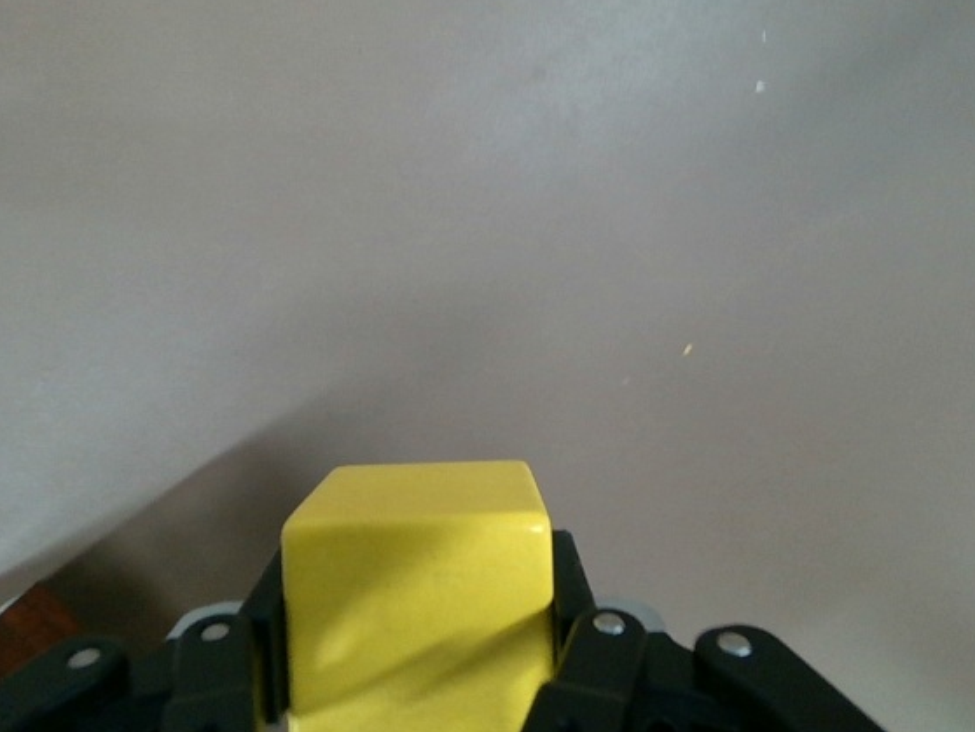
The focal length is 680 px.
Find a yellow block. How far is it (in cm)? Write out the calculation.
Location: (420, 572)
Edges: (285, 597), (551, 597)
Apparent size = 551 - 285 = 266 px
Physical size: about 5.0 cm
Depth = focal length * physical size / apparent size = 680 * 5.0 / 266 = 12.8 cm
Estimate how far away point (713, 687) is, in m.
0.103
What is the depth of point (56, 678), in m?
0.100
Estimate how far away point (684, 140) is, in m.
0.426
